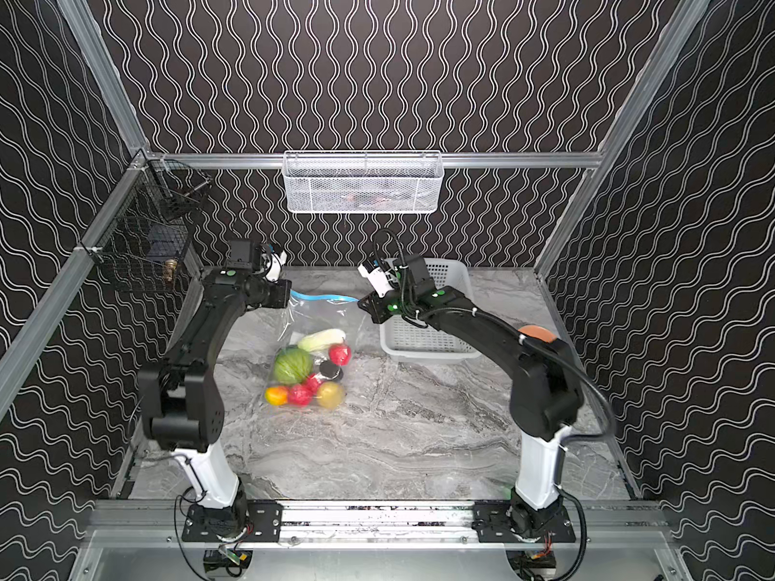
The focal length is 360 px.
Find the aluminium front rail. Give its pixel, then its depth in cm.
(623, 525), 77.2 cm
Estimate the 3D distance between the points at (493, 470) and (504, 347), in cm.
42.2
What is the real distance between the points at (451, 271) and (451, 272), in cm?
0.5
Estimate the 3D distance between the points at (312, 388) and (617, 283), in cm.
80.3
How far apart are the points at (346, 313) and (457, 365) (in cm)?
35.1
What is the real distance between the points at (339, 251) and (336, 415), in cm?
55.9
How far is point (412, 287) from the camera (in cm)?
71.6
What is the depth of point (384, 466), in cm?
83.6
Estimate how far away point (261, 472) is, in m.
0.83
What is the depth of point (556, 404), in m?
0.53
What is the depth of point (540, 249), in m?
1.20
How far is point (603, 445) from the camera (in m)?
0.87
